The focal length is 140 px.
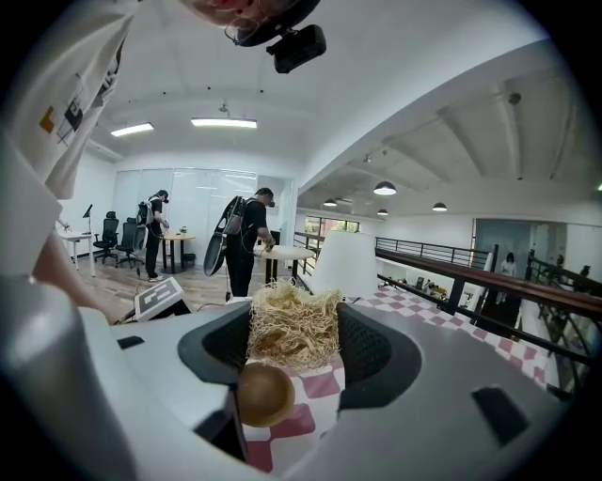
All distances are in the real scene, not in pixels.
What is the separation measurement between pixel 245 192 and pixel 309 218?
378.7cm

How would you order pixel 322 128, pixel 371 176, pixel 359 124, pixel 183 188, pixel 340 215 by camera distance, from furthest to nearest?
pixel 340 215, pixel 371 176, pixel 183 188, pixel 322 128, pixel 359 124

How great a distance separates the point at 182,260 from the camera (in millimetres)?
2662

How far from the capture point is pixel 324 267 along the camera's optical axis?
0.405 m

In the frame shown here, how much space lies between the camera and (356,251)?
0.364 m

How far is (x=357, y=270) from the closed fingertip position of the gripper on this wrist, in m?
0.299

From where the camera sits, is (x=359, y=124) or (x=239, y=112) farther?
(x=239, y=112)

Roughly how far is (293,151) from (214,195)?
7.429ft

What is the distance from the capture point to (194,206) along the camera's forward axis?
2.982 meters

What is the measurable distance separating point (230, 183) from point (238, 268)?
2.589 m

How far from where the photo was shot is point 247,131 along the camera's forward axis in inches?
117.45

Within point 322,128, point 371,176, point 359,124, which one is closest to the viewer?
point 359,124

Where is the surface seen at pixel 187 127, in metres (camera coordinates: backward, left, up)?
(-2.449, 2.732, 2.676)

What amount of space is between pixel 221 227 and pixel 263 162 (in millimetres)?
2546

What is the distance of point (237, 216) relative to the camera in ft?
4.304

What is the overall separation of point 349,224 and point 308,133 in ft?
16.333

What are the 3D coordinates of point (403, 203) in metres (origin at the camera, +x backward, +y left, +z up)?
(-5.665, -4.909, 1.487)

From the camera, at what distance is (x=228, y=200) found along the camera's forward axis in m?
3.202

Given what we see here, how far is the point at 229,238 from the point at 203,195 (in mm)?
2517

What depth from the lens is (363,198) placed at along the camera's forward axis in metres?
6.234

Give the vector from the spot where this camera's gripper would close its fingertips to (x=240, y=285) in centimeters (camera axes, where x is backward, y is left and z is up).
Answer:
(-135.8, 63.5, -50.4)

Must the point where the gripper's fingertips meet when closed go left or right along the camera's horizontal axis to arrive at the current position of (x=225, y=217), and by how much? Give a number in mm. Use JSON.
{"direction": "left", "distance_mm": 755}

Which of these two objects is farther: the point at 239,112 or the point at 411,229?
the point at 411,229

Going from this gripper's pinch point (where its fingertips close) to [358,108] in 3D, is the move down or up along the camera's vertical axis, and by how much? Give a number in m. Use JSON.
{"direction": "up", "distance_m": 1.560}

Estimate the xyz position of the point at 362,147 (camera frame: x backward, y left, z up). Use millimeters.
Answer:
(-1439, -766, 1048)

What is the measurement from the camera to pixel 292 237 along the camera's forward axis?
144.63 inches
